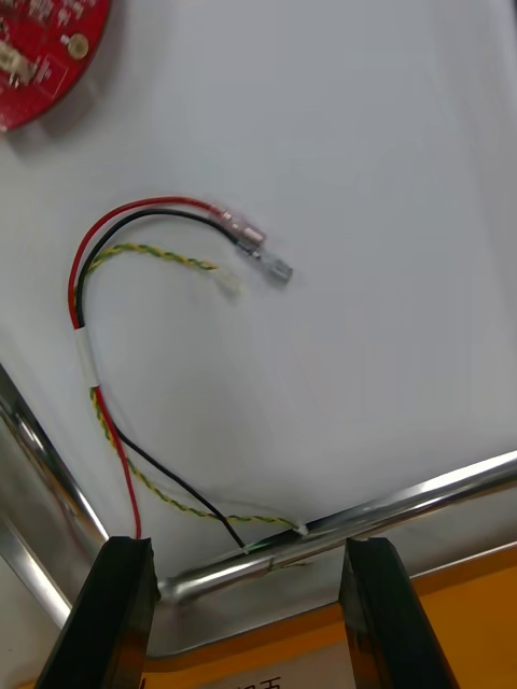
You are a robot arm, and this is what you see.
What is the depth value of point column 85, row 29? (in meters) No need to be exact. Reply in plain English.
Along the camera's viewing axis, point column 85, row 29 is 0.12 meters out.
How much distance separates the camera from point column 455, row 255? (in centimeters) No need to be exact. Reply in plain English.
The camera is separated from point column 455, row 255 by 15 centimeters.
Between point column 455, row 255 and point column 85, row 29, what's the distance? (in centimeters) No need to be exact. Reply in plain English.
A straight line from point column 455, row 255 to point column 85, row 29 would be 14 centimeters long.
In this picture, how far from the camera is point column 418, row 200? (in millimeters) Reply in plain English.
The distance from the camera to point column 418, row 200 is 148 millimeters.
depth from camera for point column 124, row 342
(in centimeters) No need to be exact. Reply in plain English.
Looking through the camera, point column 124, row 342 is about 16 centimeters away.
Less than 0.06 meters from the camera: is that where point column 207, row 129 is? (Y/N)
N
